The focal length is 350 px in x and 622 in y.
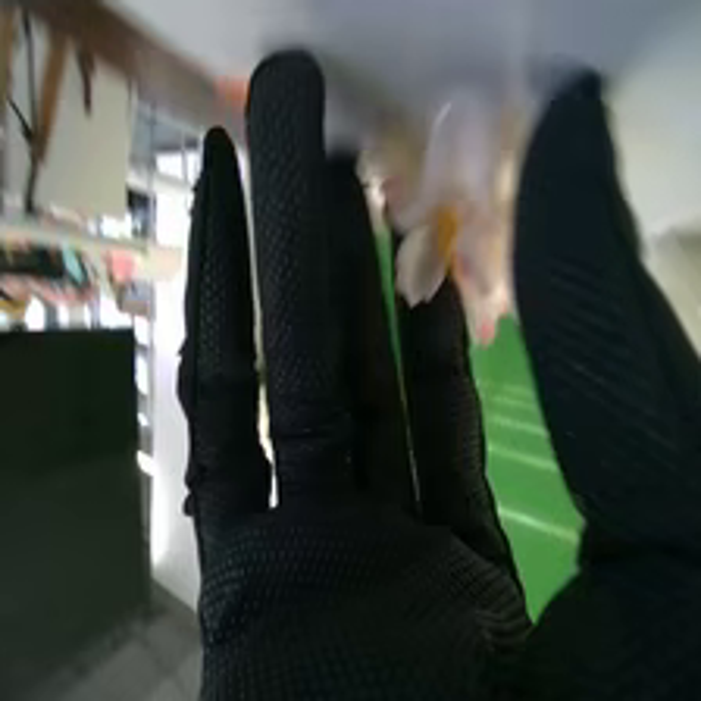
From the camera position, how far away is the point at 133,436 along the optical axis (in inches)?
29.57

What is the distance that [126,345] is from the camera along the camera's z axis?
735mm

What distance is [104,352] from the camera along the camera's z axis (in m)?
0.698

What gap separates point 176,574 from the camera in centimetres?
329.7

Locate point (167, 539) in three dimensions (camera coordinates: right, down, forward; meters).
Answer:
(-1.777, 1.028, 3.346)

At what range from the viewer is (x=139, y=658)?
2908 mm

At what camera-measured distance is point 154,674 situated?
2.822 metres

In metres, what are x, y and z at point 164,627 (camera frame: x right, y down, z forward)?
(-1.696, 1.406, 3.134)

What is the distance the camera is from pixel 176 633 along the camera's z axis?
3.117m

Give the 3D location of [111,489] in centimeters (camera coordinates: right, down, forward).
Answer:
(-49.6, 16.3, 71.5)

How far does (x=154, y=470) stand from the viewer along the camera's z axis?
3.401 m

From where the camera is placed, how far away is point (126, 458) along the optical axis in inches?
29.18
